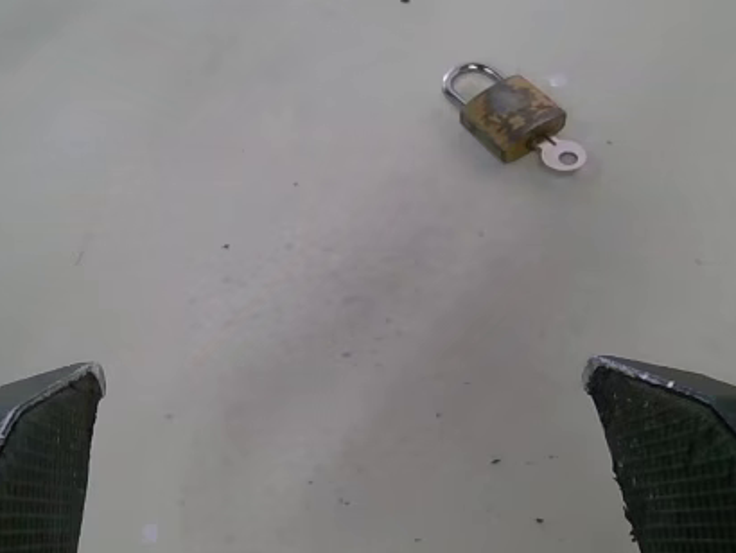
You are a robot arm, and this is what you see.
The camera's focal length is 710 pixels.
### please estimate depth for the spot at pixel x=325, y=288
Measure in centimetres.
21.0 cm

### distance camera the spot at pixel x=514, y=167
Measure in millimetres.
221 mm

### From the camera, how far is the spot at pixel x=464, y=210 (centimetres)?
21.6 cm

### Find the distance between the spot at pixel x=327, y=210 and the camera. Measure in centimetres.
22.5 cm

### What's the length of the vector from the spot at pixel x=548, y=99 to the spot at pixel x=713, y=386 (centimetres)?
16.1 cm

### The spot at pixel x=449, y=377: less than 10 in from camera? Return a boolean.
true

